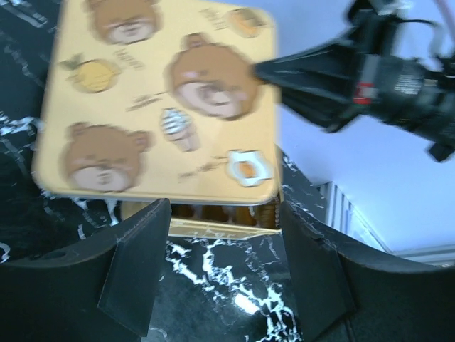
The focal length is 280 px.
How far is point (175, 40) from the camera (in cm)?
23.0
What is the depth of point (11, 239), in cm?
20.1
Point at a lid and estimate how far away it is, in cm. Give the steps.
Location: (157, 110)
Opposite edges: (45, 98), (274, 103)
Apparent span = sqrt((274 - 45)^2 + (103 - 98)^2) = 229 px
Actual span ≈ 17.9 cm
Depth = focal length * actual span / apparent span = 280 * 17.9 / 229 = 21.9 cm
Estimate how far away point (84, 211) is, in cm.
24.1
